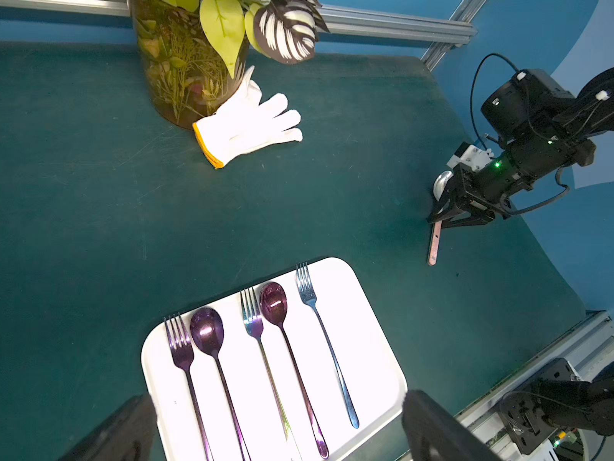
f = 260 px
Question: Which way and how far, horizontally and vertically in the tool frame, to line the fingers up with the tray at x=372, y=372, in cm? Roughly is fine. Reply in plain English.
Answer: The in-plane displacement from the gripper axis to the tray at x=372, y=372 amounts to 13 cm right and 22 cm down.

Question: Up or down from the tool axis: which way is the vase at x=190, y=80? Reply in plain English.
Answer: For pointing at the vase at x=190, y=80, the required vertical shift in gripper coordinates is up.

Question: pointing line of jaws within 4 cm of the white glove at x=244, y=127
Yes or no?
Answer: no

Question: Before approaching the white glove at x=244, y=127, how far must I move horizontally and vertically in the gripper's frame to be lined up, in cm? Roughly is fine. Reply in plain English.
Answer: The in-plane displacement from the gripper axis to the white glove at x=244, y=127 amounts to 6 cm left and 6 cm up.

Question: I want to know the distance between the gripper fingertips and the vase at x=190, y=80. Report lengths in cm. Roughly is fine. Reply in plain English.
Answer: Measured from the fingertips, the vase at x=190, y=80 is 38 cm away.

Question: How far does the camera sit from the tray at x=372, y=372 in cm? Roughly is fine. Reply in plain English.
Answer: Along the camera's viewing axis, the tray at x=372, y=372 is 36 cm out.

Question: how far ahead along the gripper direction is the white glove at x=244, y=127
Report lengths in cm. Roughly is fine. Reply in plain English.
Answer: Moving straight along its axis, the tool tip reaches the level of the white glove at x=244, y=127 after 39 cm.

